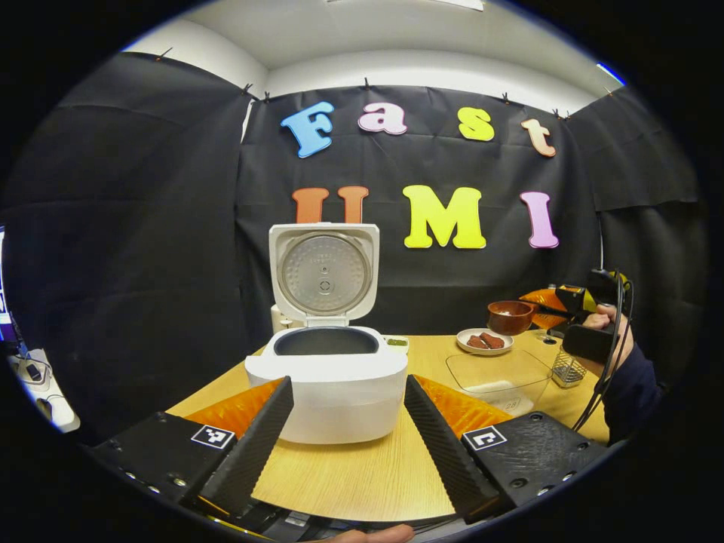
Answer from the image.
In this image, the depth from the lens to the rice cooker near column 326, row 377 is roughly 24.8 cm.
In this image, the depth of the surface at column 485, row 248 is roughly 84.5 cm.
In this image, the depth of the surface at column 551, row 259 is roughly 79.5 cm.
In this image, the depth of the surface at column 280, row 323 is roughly 59.3 cm.
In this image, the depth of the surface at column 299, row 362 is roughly 27.5 cm.
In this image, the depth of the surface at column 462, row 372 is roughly 51.1 cm.
